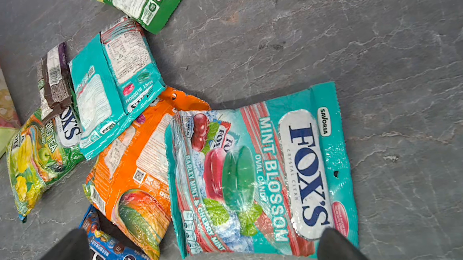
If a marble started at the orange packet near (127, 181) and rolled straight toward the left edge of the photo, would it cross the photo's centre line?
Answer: No
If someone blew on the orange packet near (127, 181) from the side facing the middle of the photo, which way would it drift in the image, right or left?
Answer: Left
